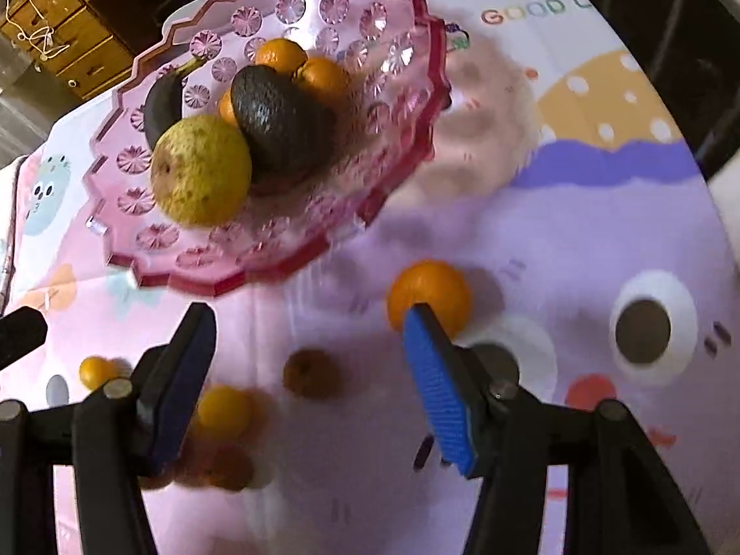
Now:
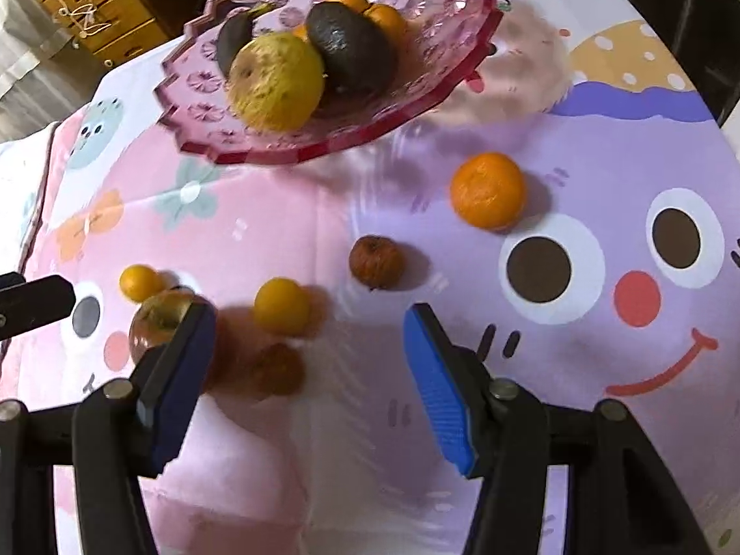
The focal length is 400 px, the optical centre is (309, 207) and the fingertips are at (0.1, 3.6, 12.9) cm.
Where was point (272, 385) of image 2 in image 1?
[223, 482]
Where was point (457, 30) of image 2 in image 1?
[402, 92]
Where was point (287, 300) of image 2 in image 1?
[229, 407]
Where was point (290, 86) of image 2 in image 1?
[210, 188]
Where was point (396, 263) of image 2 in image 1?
[331, 376]
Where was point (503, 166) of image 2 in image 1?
[443, 276]
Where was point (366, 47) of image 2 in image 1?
[296, 122]
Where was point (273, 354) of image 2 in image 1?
[222, 455]
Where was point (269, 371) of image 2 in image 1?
[219, 470]
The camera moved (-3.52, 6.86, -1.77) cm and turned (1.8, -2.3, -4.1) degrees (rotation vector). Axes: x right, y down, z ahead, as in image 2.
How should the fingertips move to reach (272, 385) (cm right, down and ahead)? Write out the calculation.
Match in image 1: (223, 482)
Lens distortion: too large to triangulate
Depth ≈ 20.2 cm
Right of the camera ≈ -2.0 cm
Down from the camera ≈ 9.7 cm
From the fingertips = (right, down, depth) - fingertips = (-2.0, 9.7, 20.2) - (0.1, 3.6, 12.9) = (-2.1, 6.1, 7.3) cm
Would closing now pinch that exact spot? no
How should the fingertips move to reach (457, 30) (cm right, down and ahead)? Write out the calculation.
Match in image 1: (402, 92)
Lens distortion: too large to triangulate
Depth ≈ 24.8 cm
Right of the camera ≈ 10.5 cm
Down from the camera ≈ -12.5 cm
From the fingertips = (right, down, depth) - fingertips = (10.5, -12.5, 24.8) - (0.1, 3.6, 12.9) = (10.4, -16.1, 11.9) cm
Would closing now pinch that exact spot? no
